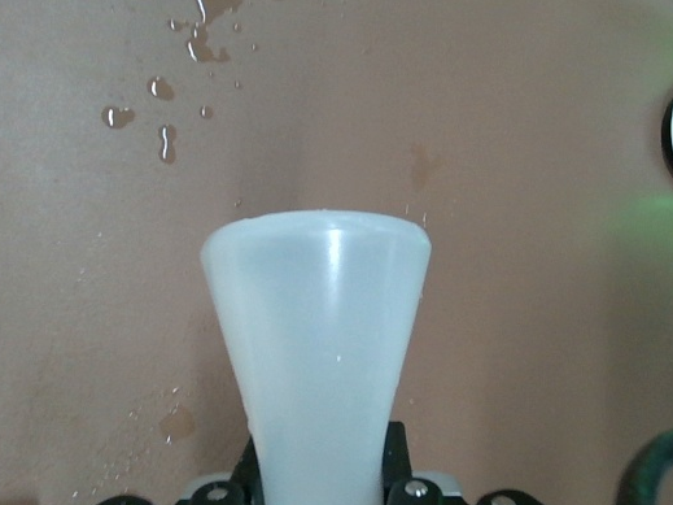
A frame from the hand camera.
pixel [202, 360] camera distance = 32.6 centimetres.
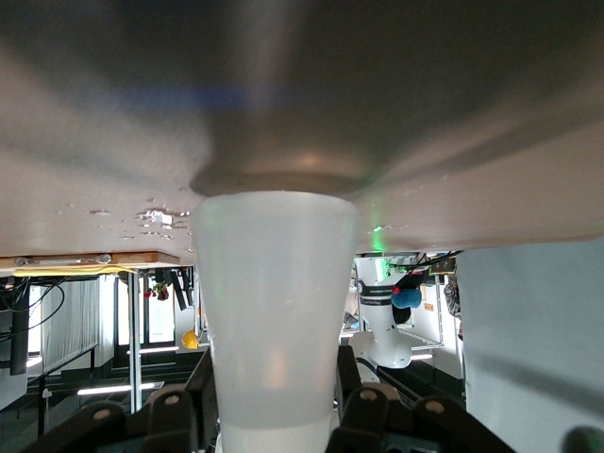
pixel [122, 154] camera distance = 9.7 centimetres.
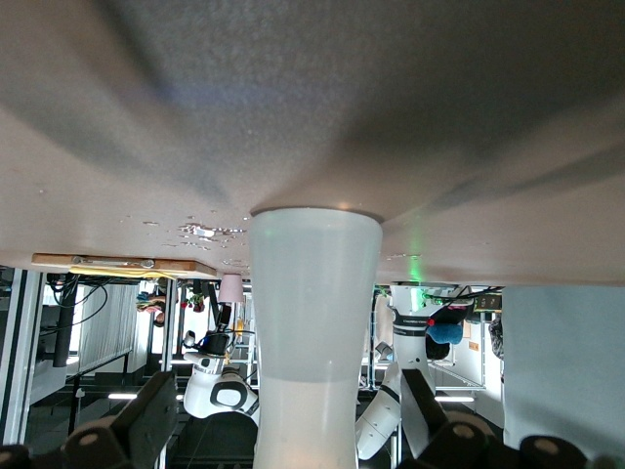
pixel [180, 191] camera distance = 15.4 centimetres.
